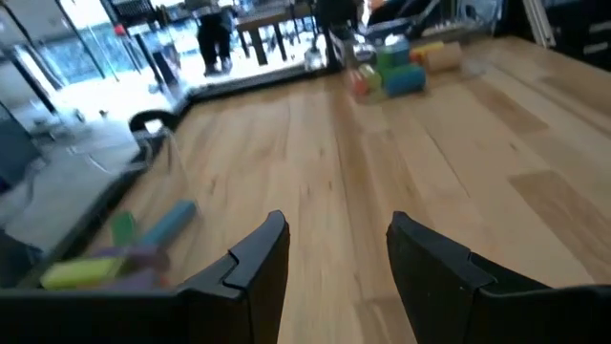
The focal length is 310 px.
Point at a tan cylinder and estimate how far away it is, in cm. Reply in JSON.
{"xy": [442, 58], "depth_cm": 57.2}
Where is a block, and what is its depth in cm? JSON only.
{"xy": [74, 273], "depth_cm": 30.5}
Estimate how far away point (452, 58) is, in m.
0.572
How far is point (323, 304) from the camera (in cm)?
25.1
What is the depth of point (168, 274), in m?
0.314
